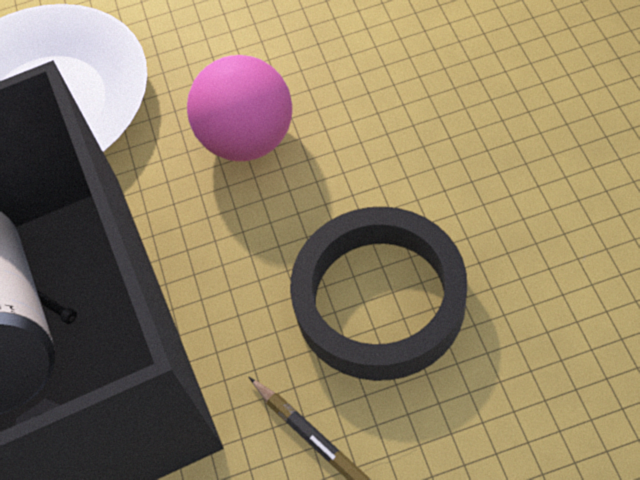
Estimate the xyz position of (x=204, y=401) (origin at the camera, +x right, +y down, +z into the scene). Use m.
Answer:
(-0.065, 0.090, 0.508)

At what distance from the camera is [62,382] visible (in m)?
0.528

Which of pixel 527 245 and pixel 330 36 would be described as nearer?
pixel 527 245

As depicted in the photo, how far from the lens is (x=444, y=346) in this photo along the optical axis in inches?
19.90

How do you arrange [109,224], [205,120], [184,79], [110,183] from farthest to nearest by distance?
[184,79] → [205,120] → [110,183] → [109,224]

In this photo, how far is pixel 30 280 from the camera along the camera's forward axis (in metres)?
0.499

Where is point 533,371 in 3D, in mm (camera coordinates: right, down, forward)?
(119, 73, 505)

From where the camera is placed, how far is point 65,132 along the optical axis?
535 millimetres

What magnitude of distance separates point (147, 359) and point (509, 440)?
210 mm

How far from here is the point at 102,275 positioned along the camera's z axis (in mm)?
561

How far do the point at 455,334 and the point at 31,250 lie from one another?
0.271 metres

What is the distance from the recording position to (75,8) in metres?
0.651

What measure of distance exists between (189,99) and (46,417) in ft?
0.781

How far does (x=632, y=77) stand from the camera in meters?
0.597

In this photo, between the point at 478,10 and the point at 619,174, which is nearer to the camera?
the point at 619,174

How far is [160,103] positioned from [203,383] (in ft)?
0.690

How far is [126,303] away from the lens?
1.802 feet
